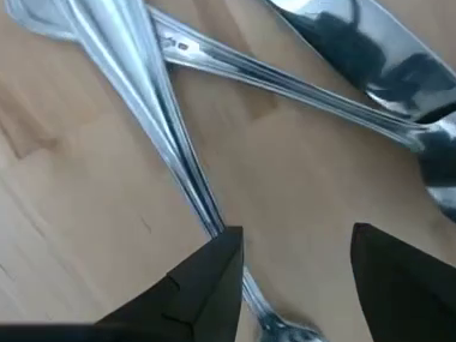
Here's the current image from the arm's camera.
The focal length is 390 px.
[request] To aim straight at the fork at (151, 124), how far up or down in the tool frame should the gripper travel? No need to be exact.
[reply] Roughly 3 cm up.
[request] Estimate how much forward motion is left before the fingertips draw level with the fork at (151, 124). No need to be exact.
[reply] Around 2 cm forward.
[request] State the lateral offset of the fork at (151, 124) with respect to the gripper tips. No need to be exact.
[reply] About 4 cm left, I think.
